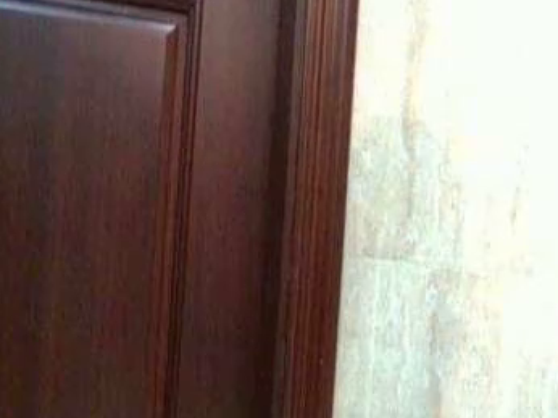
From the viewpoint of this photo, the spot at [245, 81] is 758mm away.
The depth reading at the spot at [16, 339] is 668mm.
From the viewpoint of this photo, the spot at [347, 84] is 661mm away.
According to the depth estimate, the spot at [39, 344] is 675mm from the camera.
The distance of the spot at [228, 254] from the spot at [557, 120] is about 459mm.
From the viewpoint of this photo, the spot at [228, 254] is 740mm away.
